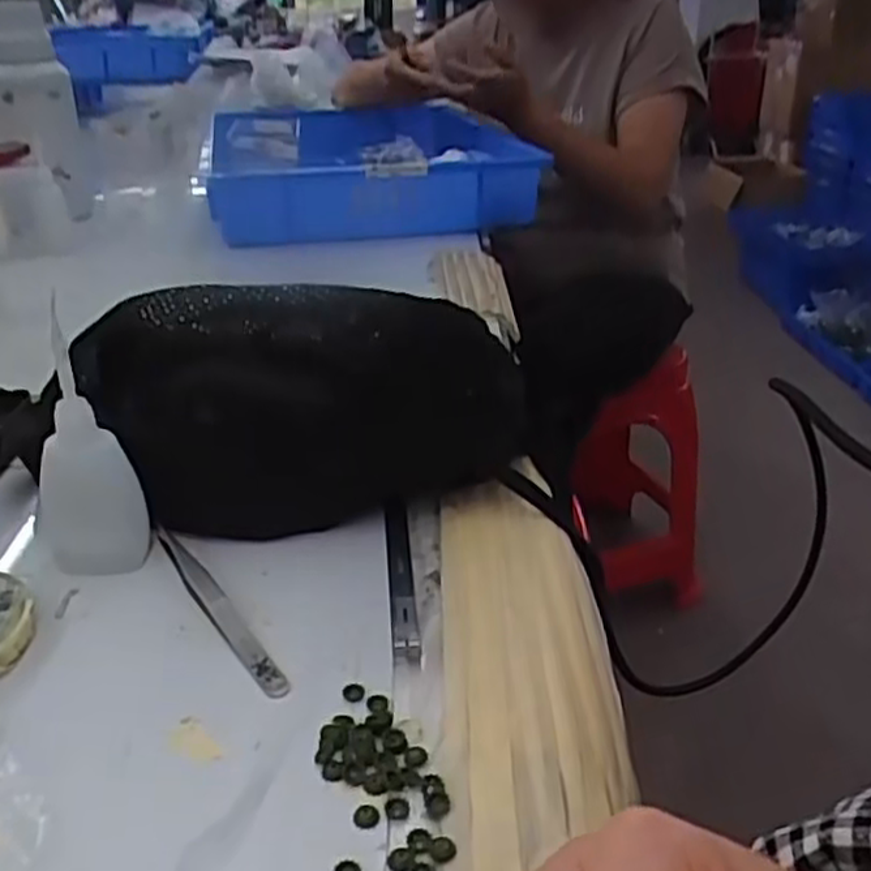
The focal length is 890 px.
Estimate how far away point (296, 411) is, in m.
0.41
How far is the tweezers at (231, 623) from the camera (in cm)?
38.2
